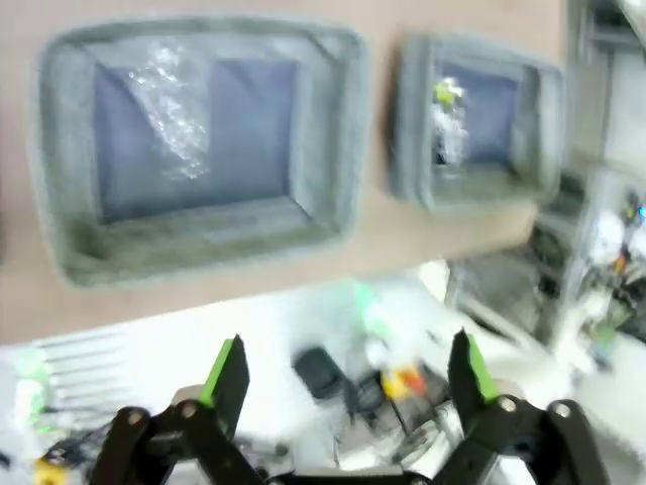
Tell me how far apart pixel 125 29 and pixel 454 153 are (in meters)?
0.389

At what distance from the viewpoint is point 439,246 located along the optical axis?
0.564 m

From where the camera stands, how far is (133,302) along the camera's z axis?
0.371m

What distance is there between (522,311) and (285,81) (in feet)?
9.747

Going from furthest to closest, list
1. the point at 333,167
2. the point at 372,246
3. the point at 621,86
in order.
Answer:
the point at 621,86
the point at 372,246
the point at 333,167

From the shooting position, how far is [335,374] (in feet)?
2.208

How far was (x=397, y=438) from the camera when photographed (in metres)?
0.870

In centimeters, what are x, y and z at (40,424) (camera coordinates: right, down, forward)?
(-48.6, 29.8, 42.7)

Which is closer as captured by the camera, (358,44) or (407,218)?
(358,44)

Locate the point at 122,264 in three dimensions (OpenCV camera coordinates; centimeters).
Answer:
(-19.4, 1.5, 30.9)

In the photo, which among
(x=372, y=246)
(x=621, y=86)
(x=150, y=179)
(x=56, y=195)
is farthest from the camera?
(x=621, y=86)

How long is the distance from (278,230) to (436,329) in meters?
0.378

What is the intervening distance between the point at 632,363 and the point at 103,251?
139.01 inches

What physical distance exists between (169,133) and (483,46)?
0.372 meters

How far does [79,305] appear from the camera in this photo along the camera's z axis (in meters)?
0.339

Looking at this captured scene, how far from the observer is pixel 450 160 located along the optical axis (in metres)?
0.436

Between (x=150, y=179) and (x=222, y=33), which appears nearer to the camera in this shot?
(x=222, y=33)

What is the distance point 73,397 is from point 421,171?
66.7 centimetres

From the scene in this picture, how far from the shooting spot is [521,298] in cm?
261.1

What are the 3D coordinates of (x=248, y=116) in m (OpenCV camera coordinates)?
(-0.080, -0.133, 0.348)

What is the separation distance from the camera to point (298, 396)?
770 mm

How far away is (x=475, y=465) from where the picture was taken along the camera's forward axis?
0.071 m

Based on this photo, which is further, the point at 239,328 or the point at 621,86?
the point at 621,86
